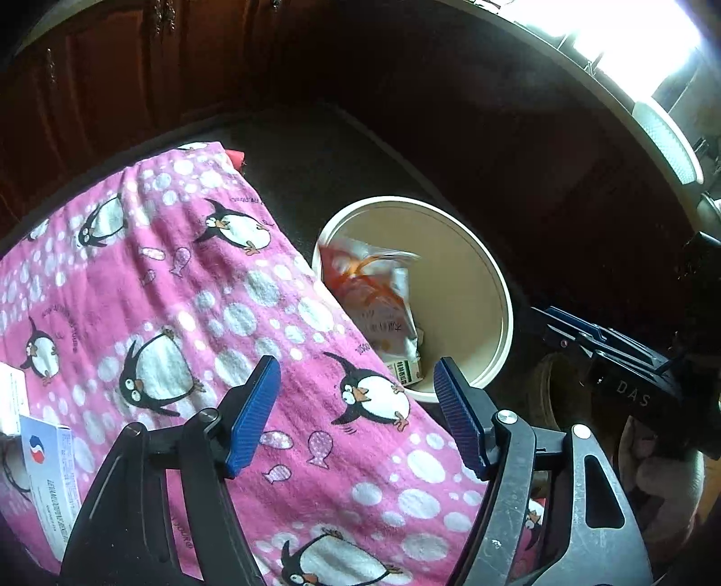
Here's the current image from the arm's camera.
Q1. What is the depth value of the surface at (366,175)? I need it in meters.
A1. 1.046m from the camera.

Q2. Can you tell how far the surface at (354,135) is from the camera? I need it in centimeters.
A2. 115.7cm.

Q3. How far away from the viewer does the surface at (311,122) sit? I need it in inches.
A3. 44.3in from the camera.

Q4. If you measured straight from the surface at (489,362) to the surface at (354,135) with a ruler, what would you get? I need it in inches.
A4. They're about 47.6in apart.

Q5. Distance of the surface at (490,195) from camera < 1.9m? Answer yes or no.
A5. Yes.

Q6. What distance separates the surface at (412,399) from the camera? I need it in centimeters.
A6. Roughly 16.8cm.

